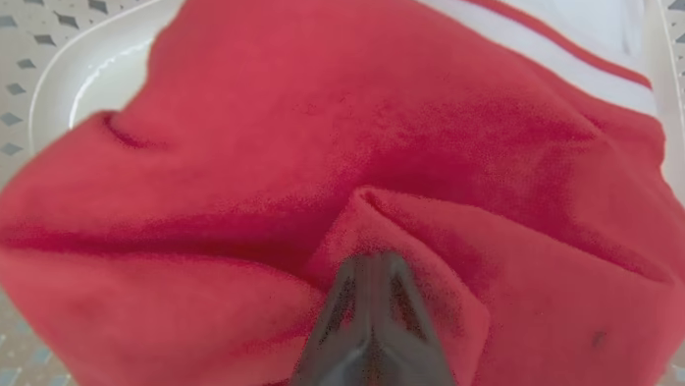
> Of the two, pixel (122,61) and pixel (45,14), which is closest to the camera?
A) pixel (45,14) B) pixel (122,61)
A) pixel (45,14)
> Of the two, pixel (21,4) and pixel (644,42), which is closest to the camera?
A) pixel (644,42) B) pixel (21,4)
B) pixel (21,4)
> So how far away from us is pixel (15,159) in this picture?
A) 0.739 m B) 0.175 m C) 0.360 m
B) 0.175 m
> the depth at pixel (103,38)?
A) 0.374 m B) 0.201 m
B) 0.201 m
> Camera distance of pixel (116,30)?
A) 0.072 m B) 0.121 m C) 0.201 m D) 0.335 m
C) 0.201 m
